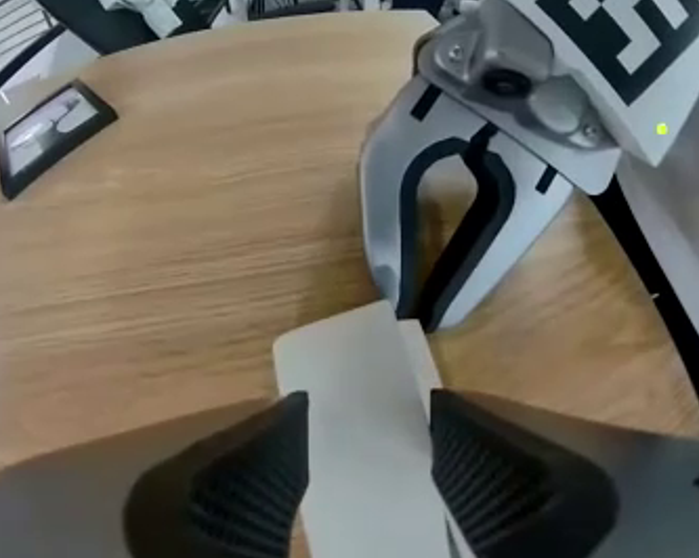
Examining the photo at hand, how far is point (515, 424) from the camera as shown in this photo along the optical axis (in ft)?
0.235

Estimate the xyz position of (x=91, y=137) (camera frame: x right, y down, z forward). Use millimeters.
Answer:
(-290, -147, 273)

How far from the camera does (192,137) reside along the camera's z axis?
26.0 centimetres

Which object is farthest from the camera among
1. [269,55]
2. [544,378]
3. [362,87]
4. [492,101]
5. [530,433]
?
[269,55]

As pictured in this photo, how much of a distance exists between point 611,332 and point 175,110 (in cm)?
43.5

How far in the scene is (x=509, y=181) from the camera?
0.420 ft

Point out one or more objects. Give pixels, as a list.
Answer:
- case [366, 538]
- dark tablet [51, 129]

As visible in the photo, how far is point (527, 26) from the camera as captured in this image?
0.076 meters

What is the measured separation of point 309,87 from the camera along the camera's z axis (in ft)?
0.956

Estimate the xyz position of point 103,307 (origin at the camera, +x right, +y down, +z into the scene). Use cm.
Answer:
(-16.7, 2.4, 18.7)

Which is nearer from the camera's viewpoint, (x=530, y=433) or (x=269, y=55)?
(x=530, y=433)

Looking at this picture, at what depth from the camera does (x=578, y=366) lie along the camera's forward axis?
165 mm

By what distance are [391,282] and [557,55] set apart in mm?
115

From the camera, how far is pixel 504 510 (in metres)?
0.065

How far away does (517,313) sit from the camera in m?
0.179

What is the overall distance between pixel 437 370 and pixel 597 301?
12.4cm

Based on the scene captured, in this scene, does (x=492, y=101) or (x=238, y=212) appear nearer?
(x=492, y=101)

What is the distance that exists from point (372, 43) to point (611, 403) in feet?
1.478
